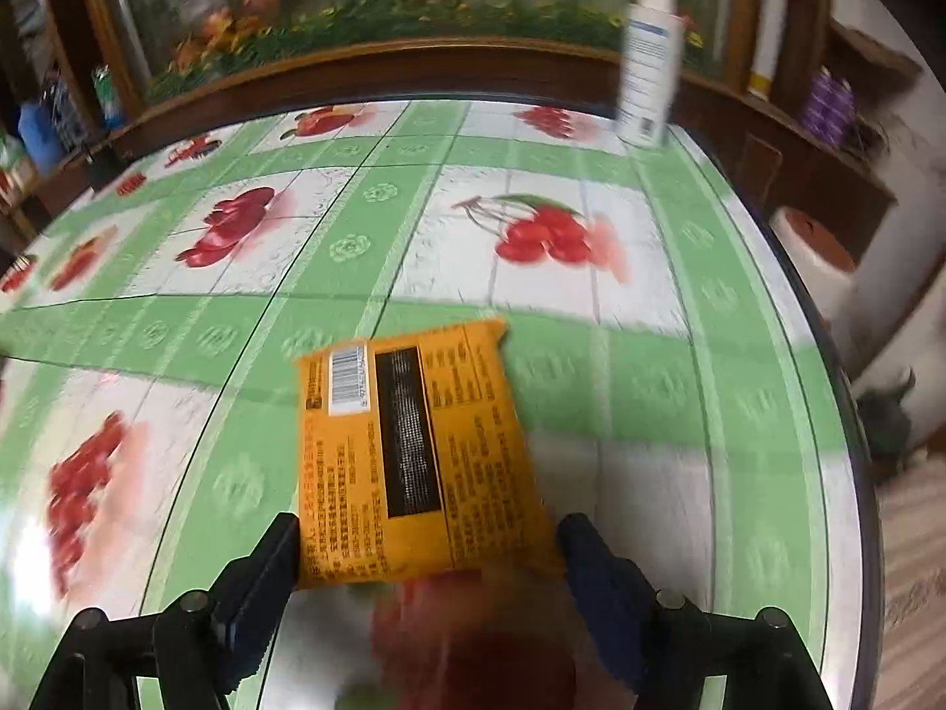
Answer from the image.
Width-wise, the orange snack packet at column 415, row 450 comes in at 74 mm.
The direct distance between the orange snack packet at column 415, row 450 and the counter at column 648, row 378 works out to 97 mm.
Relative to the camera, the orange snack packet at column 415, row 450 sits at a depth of 131 mm.
